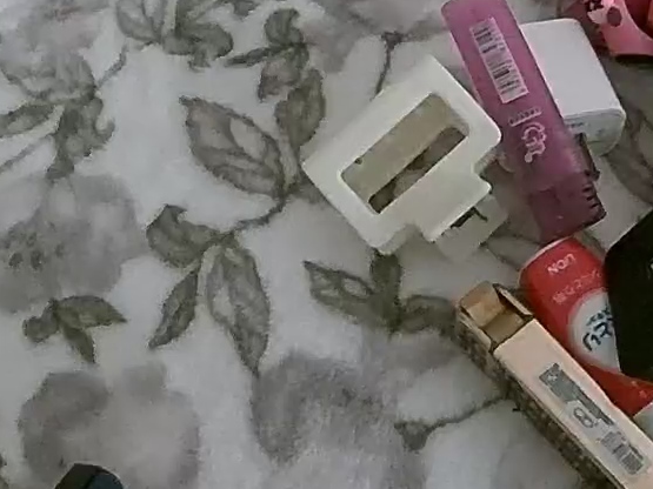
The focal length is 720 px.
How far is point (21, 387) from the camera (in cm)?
20.7
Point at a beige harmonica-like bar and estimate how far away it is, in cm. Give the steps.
Pixel: (580, 409)
Edges: (545, 431), (597, 382)
Span in pixels = √((597 - 545)² + (431 - 382)²) = 71 px
True span ≈ 1.9 cm
Distance from the camera = focal length · true span / span in pixels = 720 · 1.9 / 71 = 19.3 cm
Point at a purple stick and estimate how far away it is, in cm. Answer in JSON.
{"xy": [518, 84], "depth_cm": 20.8}
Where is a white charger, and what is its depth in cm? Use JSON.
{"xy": [577, 84], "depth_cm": 22.7}
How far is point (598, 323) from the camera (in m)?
0.194
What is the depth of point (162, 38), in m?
0.279
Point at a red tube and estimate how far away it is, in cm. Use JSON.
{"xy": [580, 313], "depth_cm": 19.6}
